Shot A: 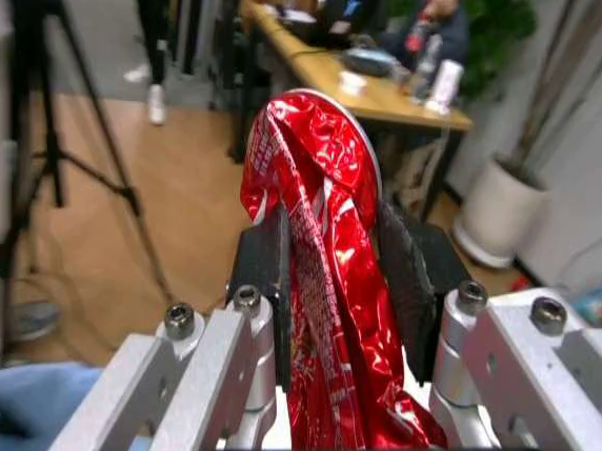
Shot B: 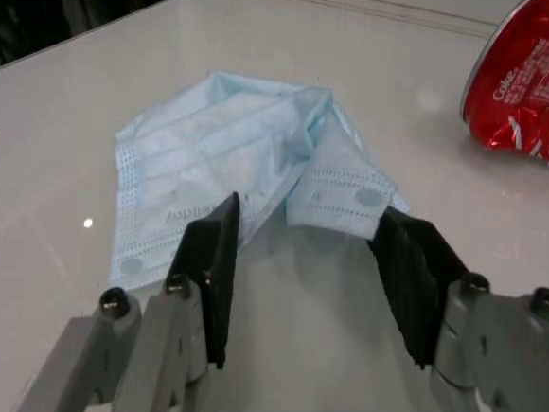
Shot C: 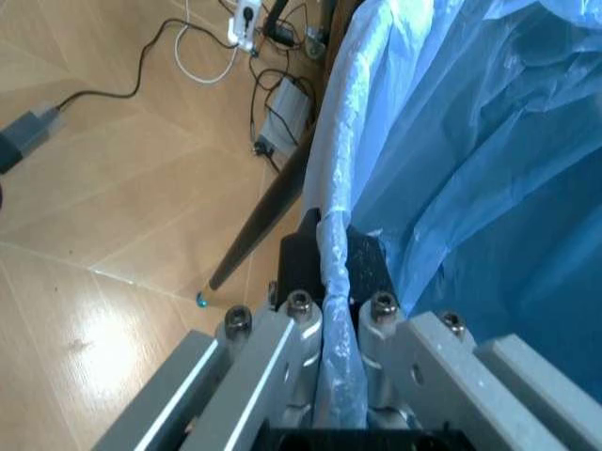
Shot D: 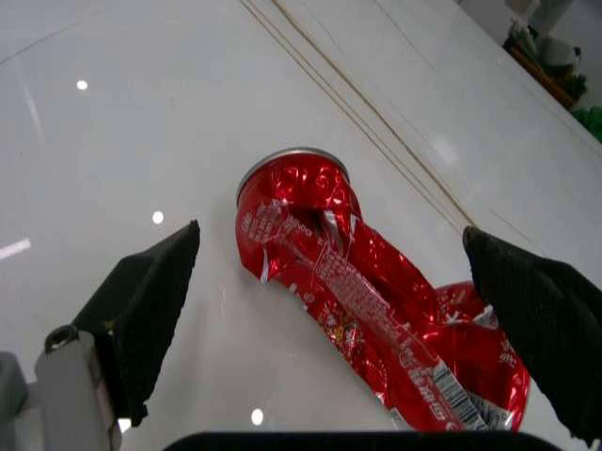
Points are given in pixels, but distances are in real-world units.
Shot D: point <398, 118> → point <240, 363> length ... 0.21 meters
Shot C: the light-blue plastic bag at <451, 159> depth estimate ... 0.21 meters
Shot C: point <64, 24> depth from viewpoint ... 0.88 meters
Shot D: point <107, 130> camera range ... 0.16 meters
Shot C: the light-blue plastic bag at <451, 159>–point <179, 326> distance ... 0.75 meters
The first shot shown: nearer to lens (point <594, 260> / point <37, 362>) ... point <37, 362>
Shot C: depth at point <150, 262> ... 0.81 meters
